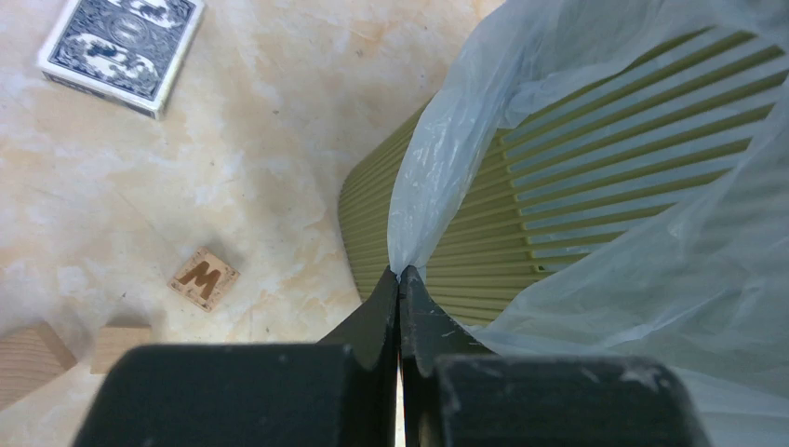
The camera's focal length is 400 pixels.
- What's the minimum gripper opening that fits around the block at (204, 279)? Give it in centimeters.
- It measures about 2.9 cm.
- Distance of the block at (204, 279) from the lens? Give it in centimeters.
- 24.2 cm from the camera.
